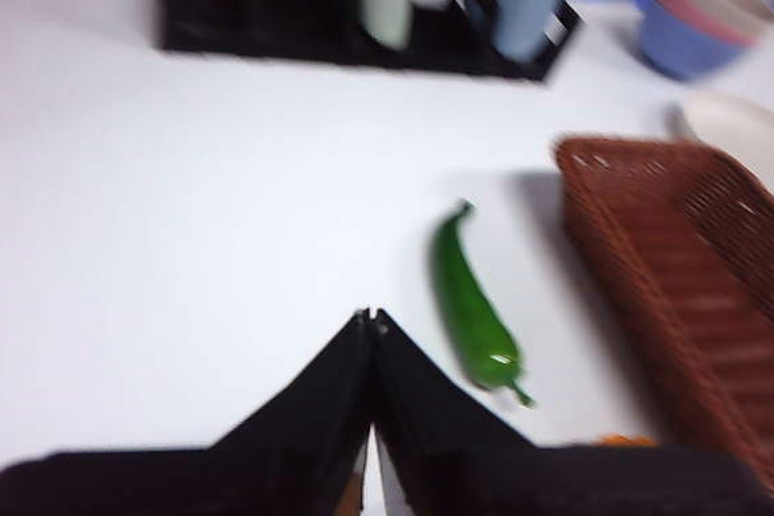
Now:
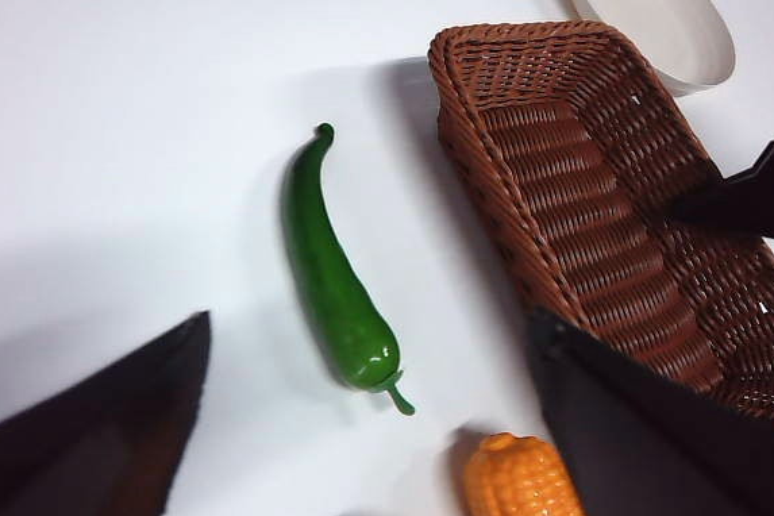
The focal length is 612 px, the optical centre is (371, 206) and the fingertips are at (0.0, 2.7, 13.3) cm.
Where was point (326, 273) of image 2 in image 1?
[463, 292]
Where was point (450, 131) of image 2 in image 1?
[572, 216]
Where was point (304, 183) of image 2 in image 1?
[446, 234]
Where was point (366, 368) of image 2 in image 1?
[494, 366]
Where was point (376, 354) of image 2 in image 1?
[502, 357]
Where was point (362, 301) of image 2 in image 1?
[492, 315]
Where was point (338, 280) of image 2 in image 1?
[472, 298]
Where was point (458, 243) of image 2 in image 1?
[578, 305]
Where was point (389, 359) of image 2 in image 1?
[513, 364]
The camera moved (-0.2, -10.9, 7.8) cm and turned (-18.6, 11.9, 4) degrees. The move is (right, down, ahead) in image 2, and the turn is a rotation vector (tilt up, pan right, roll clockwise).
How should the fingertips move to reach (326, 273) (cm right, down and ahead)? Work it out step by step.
In image 1: (463, 292)
Lens distortion: small
With the camera's turn undone = (463, 292) rotated by (18.6, -11.9, -4) degrees = (333, 89)
Shift in y = 89 - 273 = -184 px
Pixels from centre = 89 - 206 = -117 px
Depth = (focal length · move down - pixels from centre · move ahead) / shift = (612 · (-10.9) - (-117) · 7.8) / (-184) = (-6670.8 - (-912.6)) / (-184) = -5758.2 / (-184) = 31.3 cm
Right of the camera = (x - centre x) · depth / focal length = (326 - 371) · 31.3 / 612 = -2.3 cm
Down from the camera = (y - centre y) · depth / focal length = (273 - 206) · 31.3 / 612 = 3.4 cm
From the fingertips = (right, down, depth) - fingertips = (-2.3, 3.4, 31.3) - (0.0, 2.7, 13.3) = (-2.3, 0.7, 18.0) cm
Between the fingers? no
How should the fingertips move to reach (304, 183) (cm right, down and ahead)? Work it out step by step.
In image 1: (446, 234)
Lens distortion: small
With the camera's turn undone = (446, 234) rotated by (18.6, -11.9, -4) degrees = (312, 29)
Shift in y = 29 - 183 = -154 px
Pixels from centre = 29 - 206 = -177 px
Depth = (focal length · move down - pixels from centre · move ahead) / shift = (612 · (-10.9) - (-177) · 7.8) / (-154) = (-6670.8 - (-1380.6)) / (-154) = -5290.2 / (-154) = 34.4 cm
Right of the camera = (x - centre x) · depth / focal length = (304 - 371) · 34.4 / 612 = -3.8 cm
Down from the camera = (y - centre y) · depth / focal length = (183 - 206) · 34.4 / 612 = -1.3 cm
From the fingertips = (right, down, depth) - fingertips = (-3.8, -1.3, 34.4) - (0.0, 2.7, 13.3) = (-3.8, -4.0, 21.1) cm
Between the fingers? no
